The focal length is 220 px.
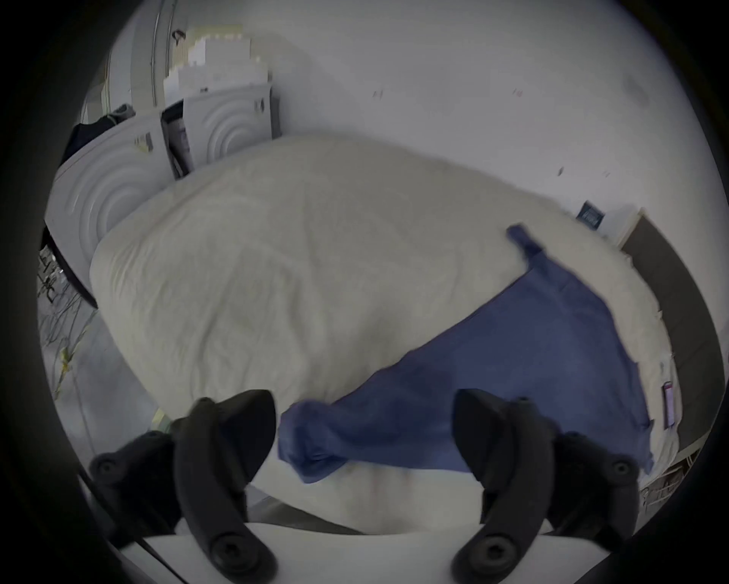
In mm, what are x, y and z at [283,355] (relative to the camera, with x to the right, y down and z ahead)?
(-90, 68, 218)

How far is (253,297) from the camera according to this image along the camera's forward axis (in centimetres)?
26.1

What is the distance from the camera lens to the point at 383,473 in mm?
153

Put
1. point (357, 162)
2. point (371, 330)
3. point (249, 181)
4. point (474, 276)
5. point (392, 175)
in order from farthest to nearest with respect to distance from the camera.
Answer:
1. point (357, 162)
2. point (392, 175)
3. point (249, 181)
4. point (474, 276)
5. point (371, 330)

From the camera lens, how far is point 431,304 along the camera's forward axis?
0.28 meters

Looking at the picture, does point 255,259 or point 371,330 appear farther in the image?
point 255,259

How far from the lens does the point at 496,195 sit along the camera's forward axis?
0.59 metres

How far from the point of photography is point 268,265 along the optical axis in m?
0.30

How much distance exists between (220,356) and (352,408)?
161 millimetres

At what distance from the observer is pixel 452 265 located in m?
0.33

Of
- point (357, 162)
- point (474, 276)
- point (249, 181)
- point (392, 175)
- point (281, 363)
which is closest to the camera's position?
point (281, 363)

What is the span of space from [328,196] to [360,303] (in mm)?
284

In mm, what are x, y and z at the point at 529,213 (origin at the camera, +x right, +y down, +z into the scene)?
(548, -262, 549)

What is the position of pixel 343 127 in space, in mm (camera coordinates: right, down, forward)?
(-120, -908, 960)

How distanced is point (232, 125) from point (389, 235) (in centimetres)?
104.2

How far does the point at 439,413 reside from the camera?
0.18 meters

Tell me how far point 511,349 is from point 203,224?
1.913 feet

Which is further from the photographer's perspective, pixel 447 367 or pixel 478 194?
pixel 478 194

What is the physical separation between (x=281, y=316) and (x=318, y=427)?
138mm

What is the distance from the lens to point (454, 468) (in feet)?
0.50

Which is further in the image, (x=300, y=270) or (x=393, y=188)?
(x=393, y=188)

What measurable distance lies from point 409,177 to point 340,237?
1.176 ft

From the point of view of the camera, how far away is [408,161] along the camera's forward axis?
2.253 ft
